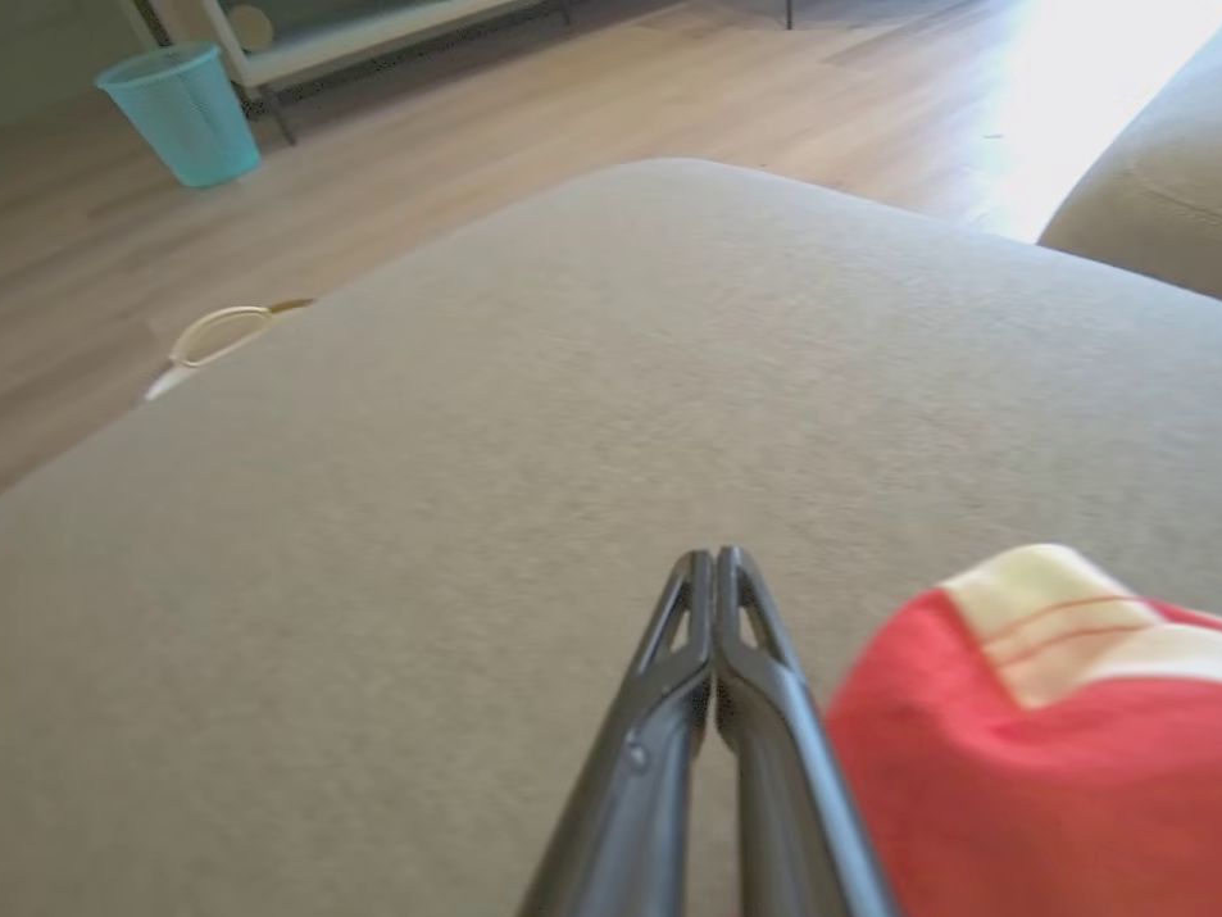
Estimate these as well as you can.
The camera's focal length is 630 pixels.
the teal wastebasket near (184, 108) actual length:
1.1 feet
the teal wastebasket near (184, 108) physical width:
0.7 feet
